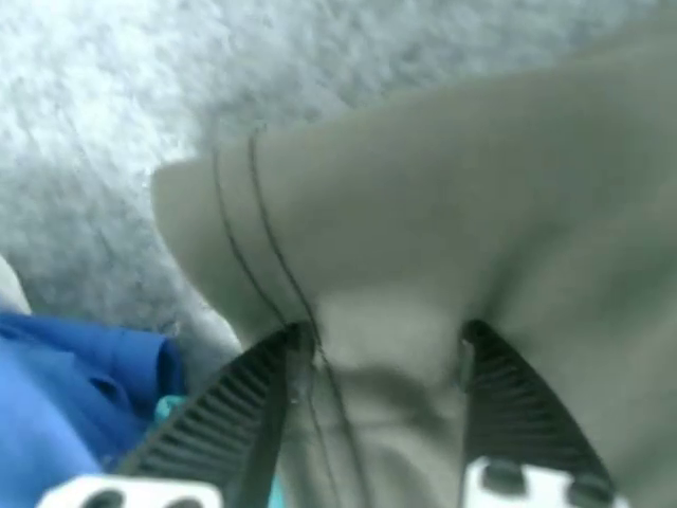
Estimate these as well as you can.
What is the distance between the camera and the olive cloth at 444,211 (cm)? A rough figure will do. Just the number. 11
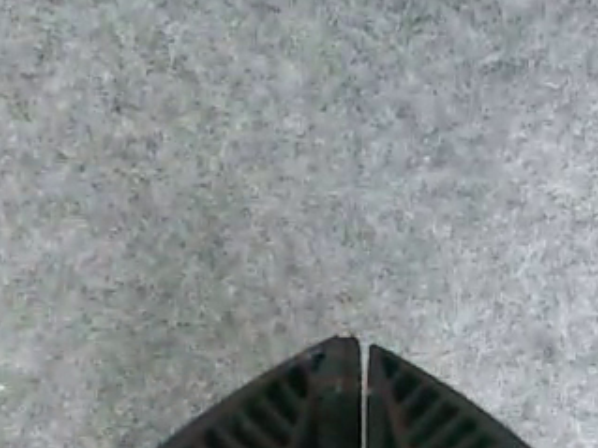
What is the distance between the camera and the surface at 102,253 (cm)? A rough figure will do. Just the number. 25
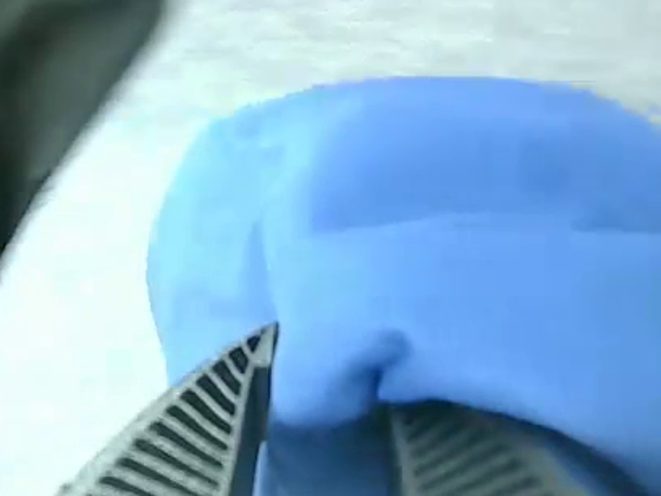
What is the distance between the camera and the surface at 157,163 (cm)? A rough figure will do. Just the number. 46
